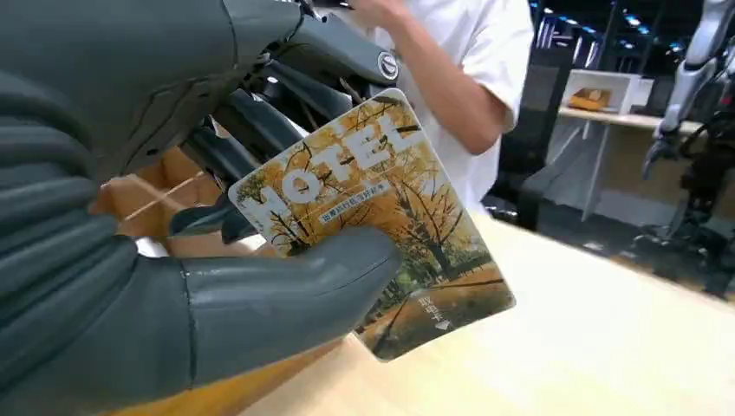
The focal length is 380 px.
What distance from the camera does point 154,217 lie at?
0.26 m

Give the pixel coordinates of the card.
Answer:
[373,217]

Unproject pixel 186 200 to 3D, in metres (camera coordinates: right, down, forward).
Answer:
(-0.131, -0.008, 0.275)

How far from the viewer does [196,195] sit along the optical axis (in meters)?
0.28

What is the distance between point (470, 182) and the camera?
0.80 meters

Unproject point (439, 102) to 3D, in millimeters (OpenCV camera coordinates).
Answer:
(129, -189, 656)

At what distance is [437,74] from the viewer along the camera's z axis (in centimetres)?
62.8

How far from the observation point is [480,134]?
686 mm

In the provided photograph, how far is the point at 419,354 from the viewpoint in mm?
285

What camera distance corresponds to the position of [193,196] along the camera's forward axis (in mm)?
278

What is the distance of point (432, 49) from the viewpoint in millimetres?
613

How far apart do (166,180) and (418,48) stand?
1.428 feet

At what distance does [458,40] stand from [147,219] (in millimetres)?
615
